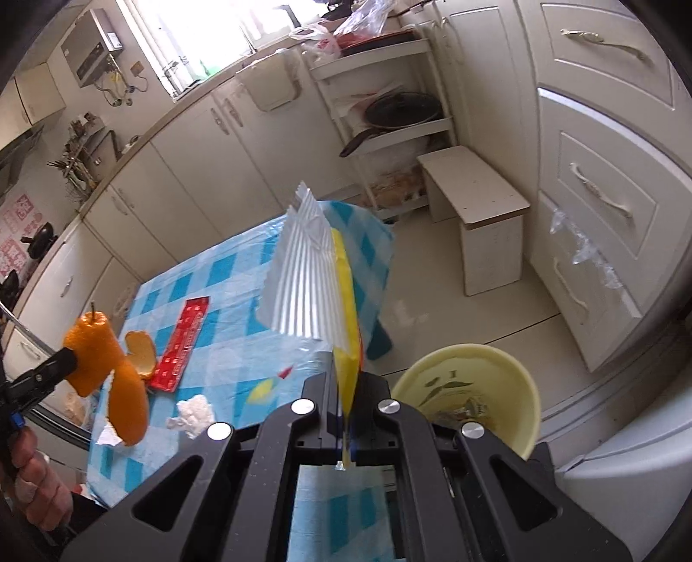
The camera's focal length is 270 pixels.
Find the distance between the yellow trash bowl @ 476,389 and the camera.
Seen from the camera, the yellow trash bowl @ 476,389 lies at a depth of 420 mm.

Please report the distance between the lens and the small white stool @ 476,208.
The range from the camera to the small white stool @ 476,208 is 505 mm.

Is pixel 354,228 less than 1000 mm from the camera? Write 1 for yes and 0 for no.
1

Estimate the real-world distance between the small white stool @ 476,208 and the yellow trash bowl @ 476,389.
The 3D distance between the small white stool @ 476,208 and the yellow trash bowl @ 476,389 comes to 371 mm.

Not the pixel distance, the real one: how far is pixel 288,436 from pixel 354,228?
Taking depth into account, pixel 288,436 and pixel 354,228 are 443 mm apart.

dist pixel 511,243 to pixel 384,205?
The direct distance between pixel 511,243 and pixel 384,205 works out to 474 mm.

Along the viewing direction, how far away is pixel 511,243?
The range from the camera to pixel 511,243 is 549 mm.

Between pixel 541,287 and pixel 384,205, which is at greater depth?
Between pixel 541,287 and pixel 384,205, the one lying at greater depth is pixel 384,205.

